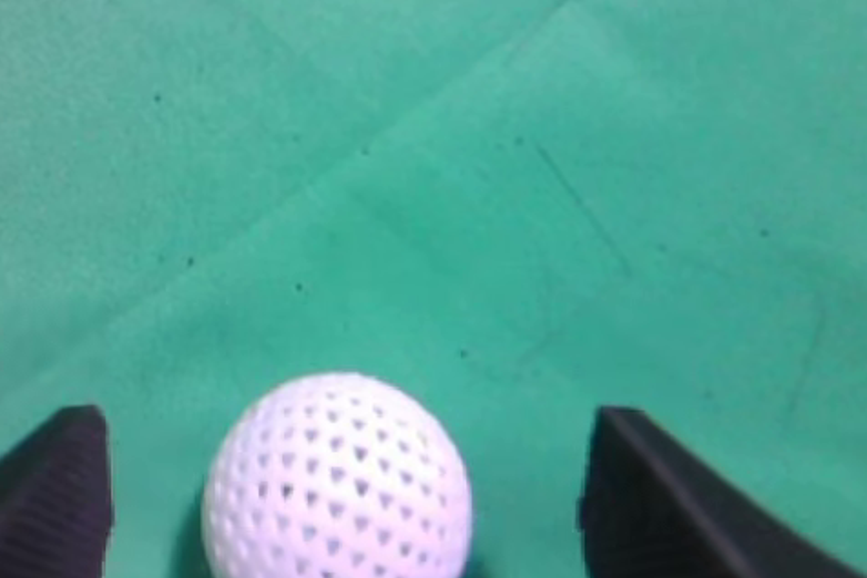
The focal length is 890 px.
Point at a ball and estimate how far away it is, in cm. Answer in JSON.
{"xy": [336, 516], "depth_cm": 11.9}
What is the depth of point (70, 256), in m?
0.154
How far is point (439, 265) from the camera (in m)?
0.163
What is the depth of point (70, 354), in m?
0.154
